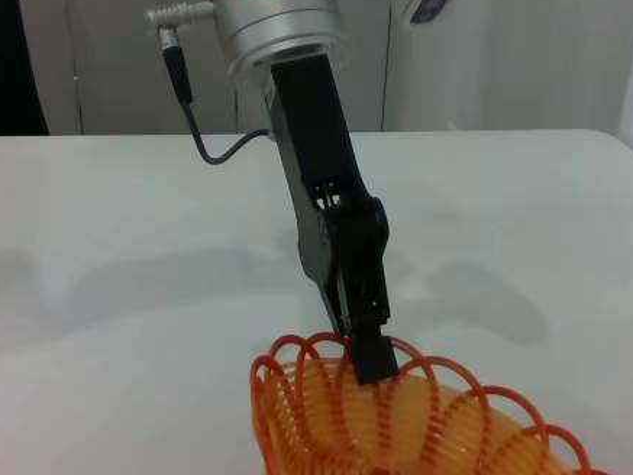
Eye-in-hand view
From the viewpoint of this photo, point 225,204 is 25.9 in away.
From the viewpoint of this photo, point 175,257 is 22.9 in away.
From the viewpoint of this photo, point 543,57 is 38.1 in away.
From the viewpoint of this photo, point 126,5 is 47.9 in away.
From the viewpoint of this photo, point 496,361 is 19.8 in away.
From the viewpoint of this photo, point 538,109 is 38.8 in away.
